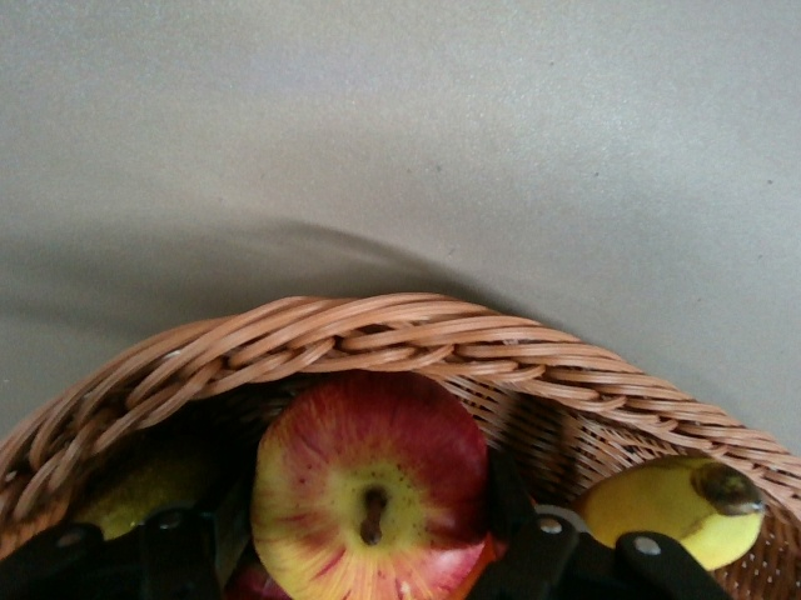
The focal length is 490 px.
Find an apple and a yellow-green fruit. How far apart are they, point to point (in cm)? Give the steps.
Apple: at (368, 509), depth ≈ 12.5 cm
Yellow-green fruit: at (696, 500), depth ≈ 13.5 cm
Difference across the image ≈ 9.2 cm
Depth difference = 13.5 - 12.5 = 1.0 cm
Total distance = sqrt(difference across the image^2 + depth difference^2) = sqrt(9.2^2 + 1.0^2) = 9.3 cm
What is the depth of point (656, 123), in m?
0.164
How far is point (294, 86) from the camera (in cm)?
14.2
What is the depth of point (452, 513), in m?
0.128
